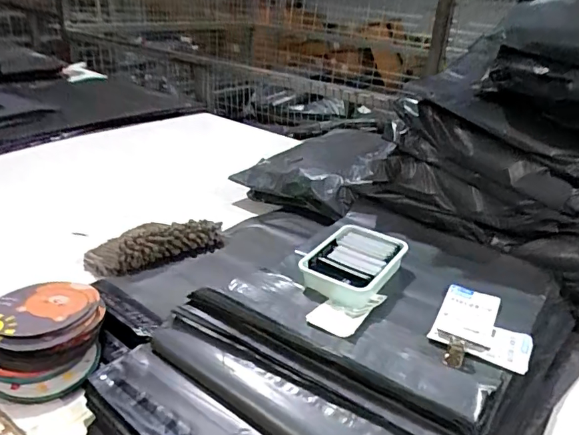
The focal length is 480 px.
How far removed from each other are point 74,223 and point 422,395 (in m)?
1.039

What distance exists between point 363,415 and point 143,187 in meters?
1.092

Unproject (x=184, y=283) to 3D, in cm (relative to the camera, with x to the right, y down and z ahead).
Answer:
(-17.5, 11.1, 81.1)

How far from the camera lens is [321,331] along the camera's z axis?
65.7 cm

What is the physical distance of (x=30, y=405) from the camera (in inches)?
24.36

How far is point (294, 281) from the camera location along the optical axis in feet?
2.508

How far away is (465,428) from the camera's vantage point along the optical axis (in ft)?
1.635

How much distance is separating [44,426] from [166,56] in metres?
1.869

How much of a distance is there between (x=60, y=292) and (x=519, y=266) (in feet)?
2.438

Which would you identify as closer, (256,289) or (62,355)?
(62,355)

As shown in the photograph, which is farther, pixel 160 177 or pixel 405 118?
pixel 160 177

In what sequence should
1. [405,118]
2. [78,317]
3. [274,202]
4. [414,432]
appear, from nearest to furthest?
[414,432], [78,317], [405,118], [274,202]

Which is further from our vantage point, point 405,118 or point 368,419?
point 405,118

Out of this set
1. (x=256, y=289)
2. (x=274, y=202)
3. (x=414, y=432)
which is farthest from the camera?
(x=274, y=202)

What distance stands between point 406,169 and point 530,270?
0.946 feet

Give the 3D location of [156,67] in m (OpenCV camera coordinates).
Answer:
(-0.639, -0.720, 2.344)

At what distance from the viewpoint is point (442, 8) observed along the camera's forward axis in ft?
4.246

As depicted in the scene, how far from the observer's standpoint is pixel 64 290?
71.1 cm

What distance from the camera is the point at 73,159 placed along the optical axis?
54.77 inches

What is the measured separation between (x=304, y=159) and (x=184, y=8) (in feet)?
5.842

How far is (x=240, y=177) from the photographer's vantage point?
1146 millimetres

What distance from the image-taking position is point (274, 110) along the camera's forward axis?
2.641 meters

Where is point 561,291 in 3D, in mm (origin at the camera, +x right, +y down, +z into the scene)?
(474, 128, 811)
